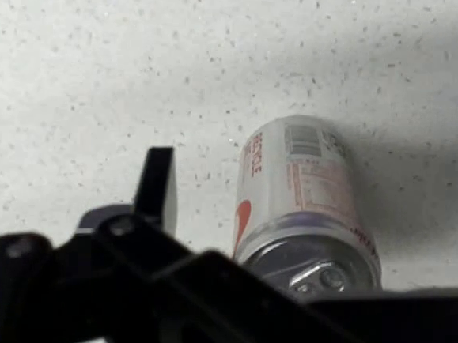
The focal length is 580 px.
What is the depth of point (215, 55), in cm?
28.9
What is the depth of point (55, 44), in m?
0.293
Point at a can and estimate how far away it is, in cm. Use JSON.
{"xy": [297, 187], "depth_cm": 23.2}
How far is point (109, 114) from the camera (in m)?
0.306
